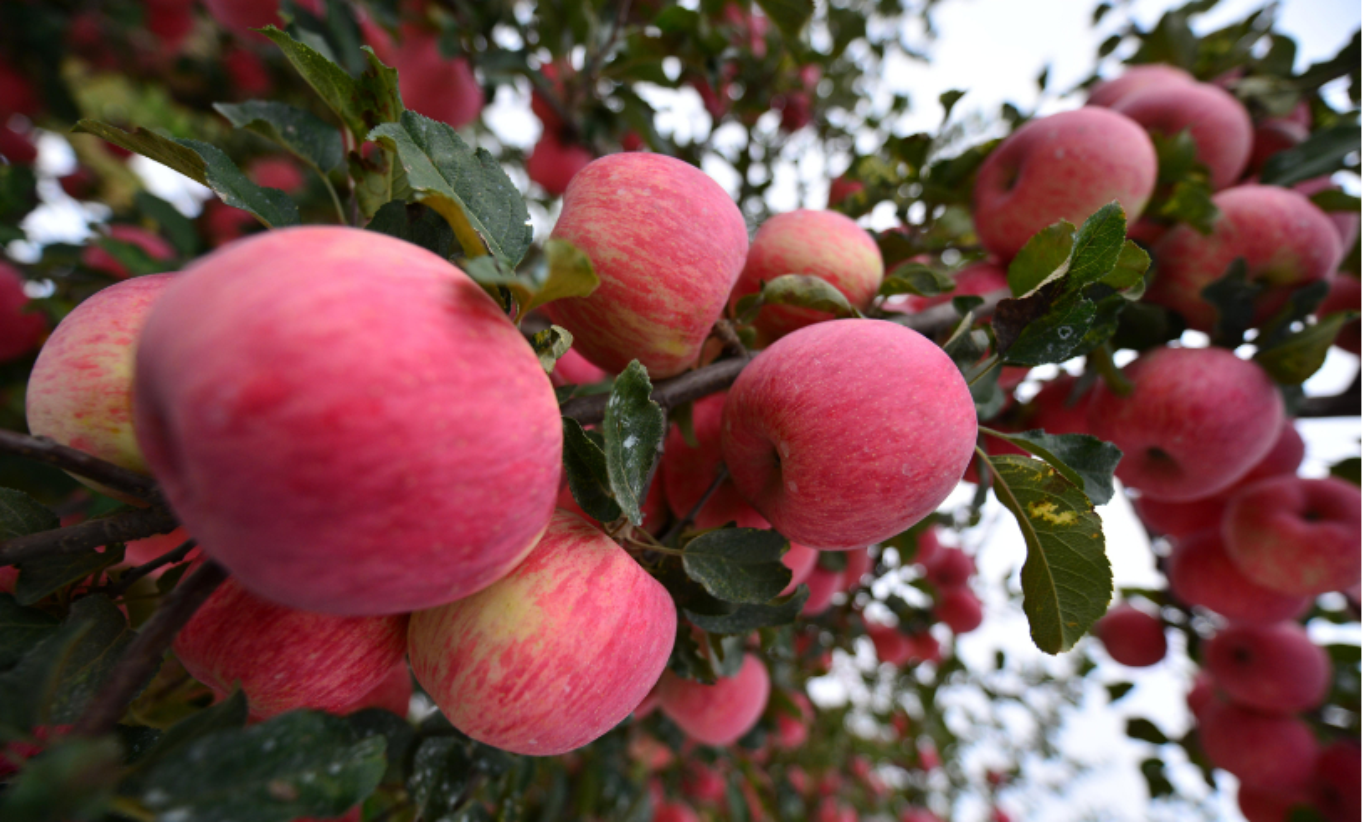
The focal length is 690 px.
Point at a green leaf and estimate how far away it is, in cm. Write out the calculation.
Position in the image: (201, 169)
Opposite edges: (79, 121), (297, 215)
Span in the image = sqrt((297 - 79)^2 + (215 - 121)^2) = 237 px
Physical span ≈ 7.2 cm
Distance from the camera = focal length * physical span / span in the image = 690 * 7.2 / 237 = 21.0 cm
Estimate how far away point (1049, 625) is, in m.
0.229
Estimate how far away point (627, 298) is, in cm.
22.5
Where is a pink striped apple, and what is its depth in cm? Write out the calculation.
Position in the image: (546, 645)
Opposite edges: (436, 702), (663, 588)
Span in the image = sqrt((663 - 436)^2 + (702 - 588)^2) = 254 px
Physical span ≈ 7.0 cm
Distance from the camera = focal length * physical span / span in the image = 690 * 7.0 / 254 = 19.0 cm
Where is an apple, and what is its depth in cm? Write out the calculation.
Position in the image: (345, 421)
Opposite edges: (151, 313), (543, 528)
Span in the image = sqrt((543 - 151)^2 + (528 - 313)^2) = 447 px
Physical span ≈ 9.3 cm
Distance from the camera = focal length * physical span / span in the image = 690 * 9.3 / 447 = 14.4 cm
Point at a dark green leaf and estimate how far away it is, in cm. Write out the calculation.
Position in the image: (1055, 551)
Opposite edges: (1032, 459), (1077, 640)
Span in the image = sqrt((1077 - 1032)^2 + (640 - 459)^2) = 187 px
Physical span ≈ 6.1 cm
Distance from the camera = focal length * physical span / span in the image = 690 * 6.1 / 187 = 22.5 cm
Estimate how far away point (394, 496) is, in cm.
14.3
